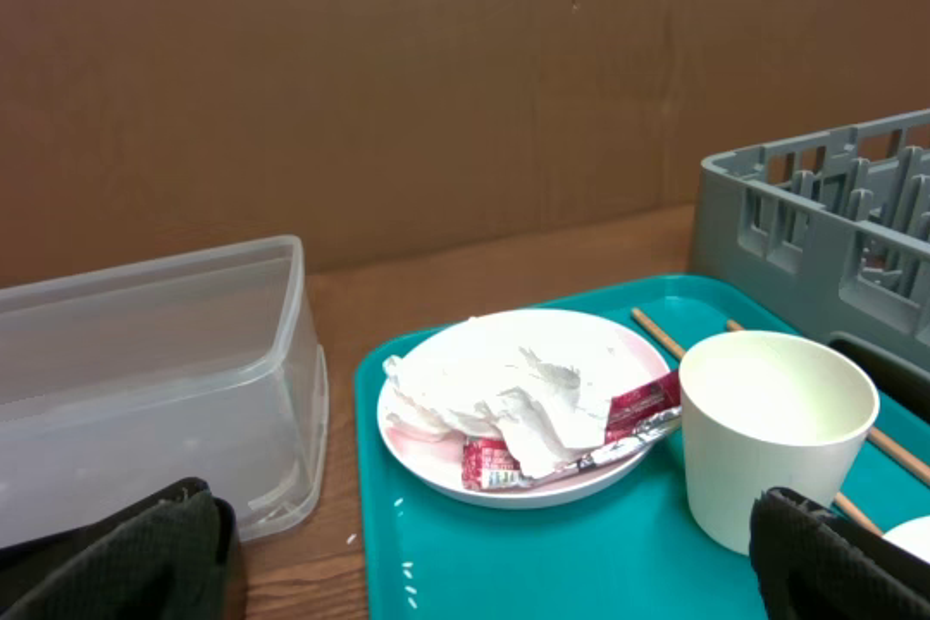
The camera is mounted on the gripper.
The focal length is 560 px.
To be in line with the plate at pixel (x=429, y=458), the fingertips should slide 3 centimetres to the left.
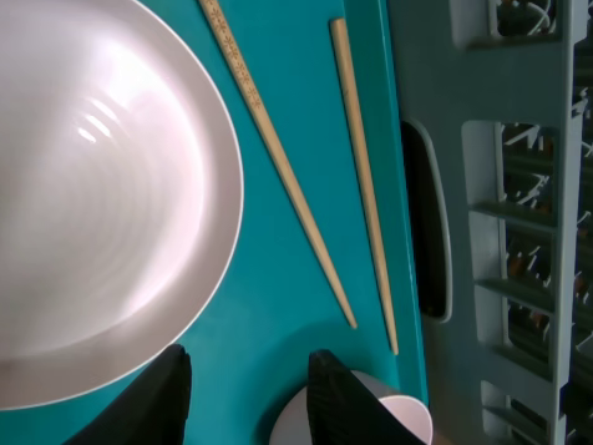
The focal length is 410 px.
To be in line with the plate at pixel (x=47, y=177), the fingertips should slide 9 centimetres to the left.
